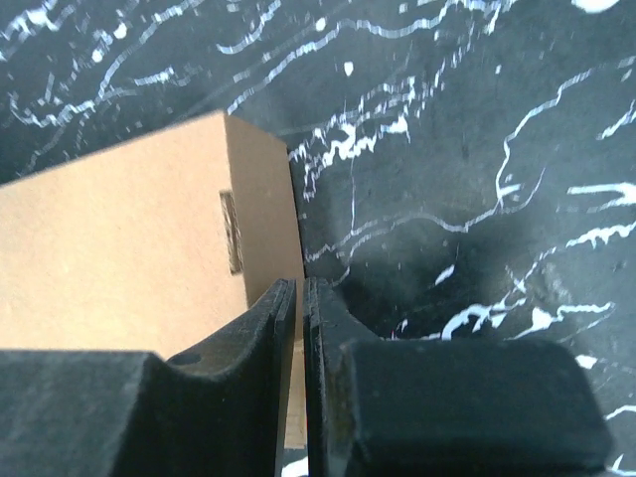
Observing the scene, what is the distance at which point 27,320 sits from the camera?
7.10 inches

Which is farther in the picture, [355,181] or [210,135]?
[355,181]

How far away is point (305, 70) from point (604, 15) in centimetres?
12.0

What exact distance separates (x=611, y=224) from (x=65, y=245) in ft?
0.729

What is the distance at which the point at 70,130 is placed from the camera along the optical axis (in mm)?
244

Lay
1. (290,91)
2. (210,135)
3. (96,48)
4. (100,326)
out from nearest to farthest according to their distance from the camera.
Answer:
(210,135), (100,326), (290,91), (96,48)

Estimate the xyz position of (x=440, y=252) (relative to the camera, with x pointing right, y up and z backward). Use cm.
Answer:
(5.1, -0.5, -16.4)

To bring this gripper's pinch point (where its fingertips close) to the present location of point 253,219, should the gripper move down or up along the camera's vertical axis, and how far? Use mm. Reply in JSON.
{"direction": "up", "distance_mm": 26}

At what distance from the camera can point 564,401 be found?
0.031 meters

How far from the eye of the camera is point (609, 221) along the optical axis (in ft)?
0.469

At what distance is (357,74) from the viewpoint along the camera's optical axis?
0.177 metres

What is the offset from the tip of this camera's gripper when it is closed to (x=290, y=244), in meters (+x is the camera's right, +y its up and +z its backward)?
(-0.005, 0.015, -0.027)

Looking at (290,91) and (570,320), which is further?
(290,91)

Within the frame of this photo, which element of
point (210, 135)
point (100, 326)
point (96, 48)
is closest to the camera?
point (210, 135)

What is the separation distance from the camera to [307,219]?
18.6 cm

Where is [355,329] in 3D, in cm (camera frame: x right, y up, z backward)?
(0.9, -2.0, -9.2)

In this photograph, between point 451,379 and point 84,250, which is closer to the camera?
point 451,379

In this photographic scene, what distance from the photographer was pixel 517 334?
15.4 centimetres

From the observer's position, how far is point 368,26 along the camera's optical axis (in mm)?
175

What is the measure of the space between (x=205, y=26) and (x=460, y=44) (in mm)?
132

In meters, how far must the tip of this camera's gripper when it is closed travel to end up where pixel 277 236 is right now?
0.027

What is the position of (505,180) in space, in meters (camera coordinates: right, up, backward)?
(0.075, 0.025, -0.155)

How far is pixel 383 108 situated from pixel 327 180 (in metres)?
0.040

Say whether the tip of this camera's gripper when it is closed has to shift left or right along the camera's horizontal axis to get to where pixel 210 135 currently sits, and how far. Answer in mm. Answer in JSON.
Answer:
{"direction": "left", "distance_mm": 32}

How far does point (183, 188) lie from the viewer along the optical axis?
14.7cm

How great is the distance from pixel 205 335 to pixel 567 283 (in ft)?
0.453

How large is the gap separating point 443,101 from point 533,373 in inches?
6.00
